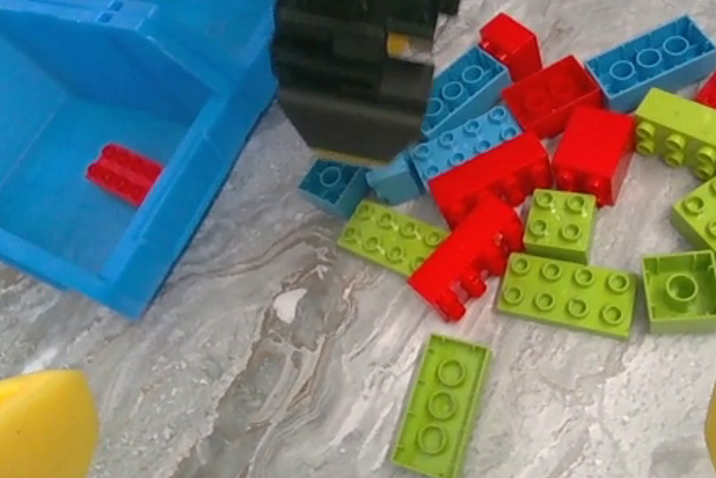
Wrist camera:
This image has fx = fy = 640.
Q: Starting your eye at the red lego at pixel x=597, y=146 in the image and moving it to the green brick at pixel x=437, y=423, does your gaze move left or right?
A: left
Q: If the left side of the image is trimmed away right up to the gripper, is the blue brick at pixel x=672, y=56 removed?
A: no
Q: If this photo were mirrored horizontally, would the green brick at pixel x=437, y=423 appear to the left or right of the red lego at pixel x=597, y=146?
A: right
